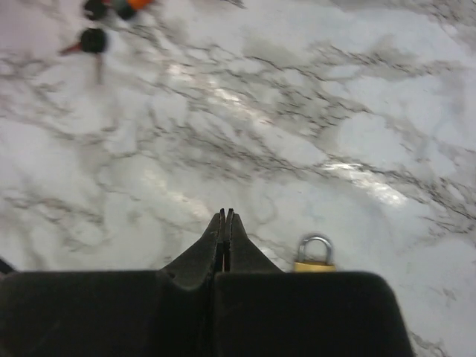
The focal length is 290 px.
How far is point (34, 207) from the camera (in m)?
0.33
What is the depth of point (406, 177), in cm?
26.1
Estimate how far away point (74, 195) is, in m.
0.32
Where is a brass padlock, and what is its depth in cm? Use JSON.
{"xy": [303, 265], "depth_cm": 27.0}
